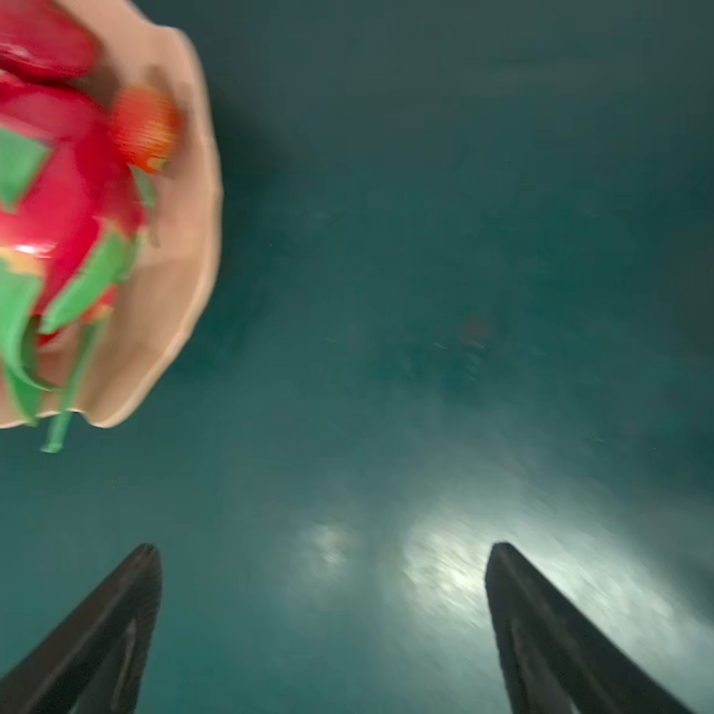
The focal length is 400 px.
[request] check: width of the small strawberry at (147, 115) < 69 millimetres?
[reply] yes
